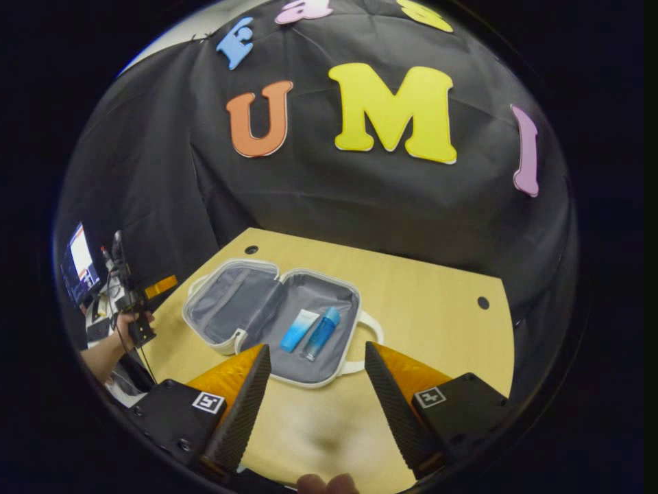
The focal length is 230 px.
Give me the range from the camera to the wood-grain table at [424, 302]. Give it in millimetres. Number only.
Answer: 557
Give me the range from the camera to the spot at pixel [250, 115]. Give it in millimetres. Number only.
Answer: 632
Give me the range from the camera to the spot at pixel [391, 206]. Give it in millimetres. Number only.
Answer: 695
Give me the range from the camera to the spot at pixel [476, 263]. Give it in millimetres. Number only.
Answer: 695
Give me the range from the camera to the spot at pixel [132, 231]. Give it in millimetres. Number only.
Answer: 829
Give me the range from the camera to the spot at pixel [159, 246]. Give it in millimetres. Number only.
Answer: 926
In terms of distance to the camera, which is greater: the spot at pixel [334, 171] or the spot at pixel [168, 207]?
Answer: spot at pixel [168, 207]
